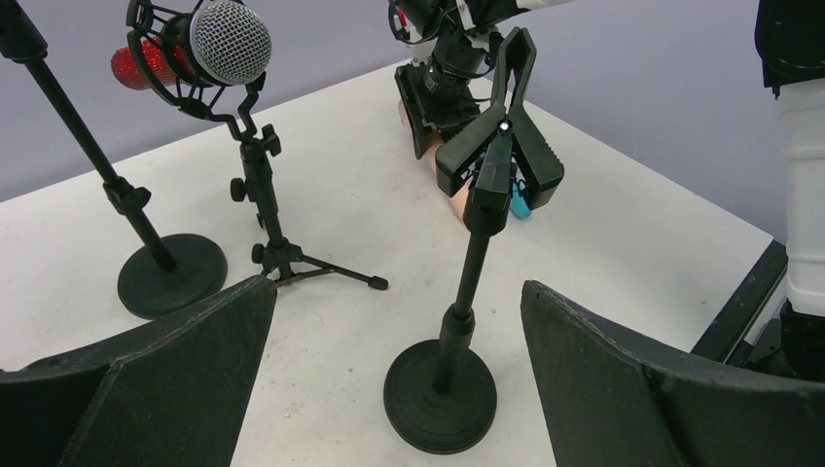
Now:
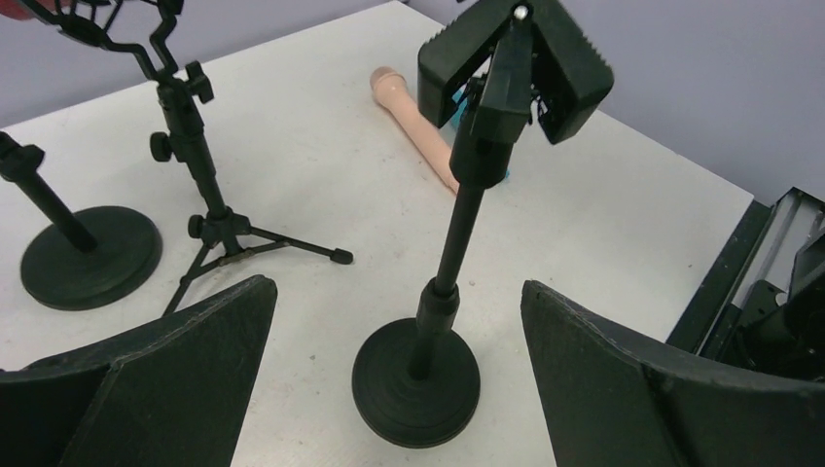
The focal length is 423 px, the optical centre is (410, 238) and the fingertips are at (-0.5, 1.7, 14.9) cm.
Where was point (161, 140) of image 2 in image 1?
[238, 185]
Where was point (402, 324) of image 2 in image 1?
[429, 344]
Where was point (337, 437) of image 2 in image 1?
[369, 439]
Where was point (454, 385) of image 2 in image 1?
[473, 400]
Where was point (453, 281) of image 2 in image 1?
[469, 306]
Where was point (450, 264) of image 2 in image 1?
[466, 292]
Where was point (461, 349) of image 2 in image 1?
[479, 367]
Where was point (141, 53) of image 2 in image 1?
[232, 121]
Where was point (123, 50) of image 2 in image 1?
[219, 119]
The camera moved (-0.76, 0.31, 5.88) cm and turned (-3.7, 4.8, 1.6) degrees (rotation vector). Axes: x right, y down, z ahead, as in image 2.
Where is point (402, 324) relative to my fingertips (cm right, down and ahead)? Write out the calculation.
In image 1: (429, 344)
Lens distortion: small
Without the rotation = (429, 344) rotated by (3.7, -4.8, -1.6) degrees = (396, 315)
Parallax in y = 315 - 324 = -9 px, too small to triangulate
Estimated depth ≈ 38.6 cm
Right of the camera = (x - centre x) · depth / focal length = (402 - 410) · 38.6 / 423 = -0.7 cm
Down from the camera = (y - centre y) · depth / focal length = (324 - 238) · 38.6 / 423 = 7.8 cm
Offset = (right, down, depth) - fingertips = (-0.7, 7.8, 38.6) - (-0.5, 1.7, 14.9) = (-0.2, 6.1, 23.7) cm
Would closing now pinch that exact spot? no
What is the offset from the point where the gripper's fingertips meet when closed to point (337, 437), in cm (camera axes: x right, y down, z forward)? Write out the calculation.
In image 1: (369, 439)
Lens distortion: small
Without the rotation = (369, 439) rotated by (3.7, -4.8, -1.6) degrees = (340, 410)
Parallax in y = 410 - 437 = -27 px
Pixels from centre = 410 - 238 = 172 px
Depth = (focal length · move down - pixels from centre · move ahead) / parallax = (423 · 0.31 - 172 · 5.88) / (-27) = (131.13 - 1011.36) / (-27) = -880.23 / (-27) = 32.6 cm
Right of the camera = (x - centre x) · depth / focal length = (337 - 410) · 32.6 / 423 = -5.6 cm
Down from the camera = (y - centre y) · depth / focal length = (437 - 238) · 32.6 / 423 = 15.3 cm
Offset = (right, down, depth) - fingertips = (-5.6, 15.3, 32.6) - (-0.5, 1.7, 14.9) = (-5.1, 13.6, 17.7) cm
Would closing now pinch that exact spot? no
